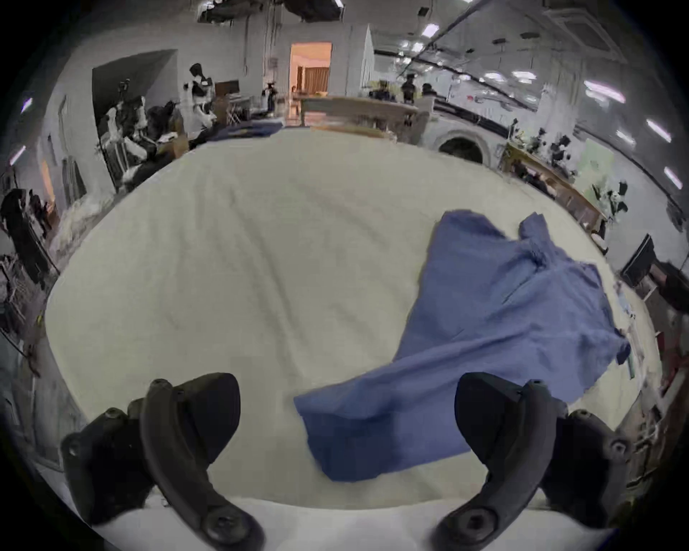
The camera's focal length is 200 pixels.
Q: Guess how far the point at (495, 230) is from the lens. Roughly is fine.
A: Approximately 29 centimetres.
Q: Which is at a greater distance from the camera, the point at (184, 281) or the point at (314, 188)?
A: The point at (314, 188).
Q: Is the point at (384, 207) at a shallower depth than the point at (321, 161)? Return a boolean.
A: True
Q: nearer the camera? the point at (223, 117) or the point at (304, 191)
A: The point at (304, 191).
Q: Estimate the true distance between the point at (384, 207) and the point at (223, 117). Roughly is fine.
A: Approximately 456 centimetres.
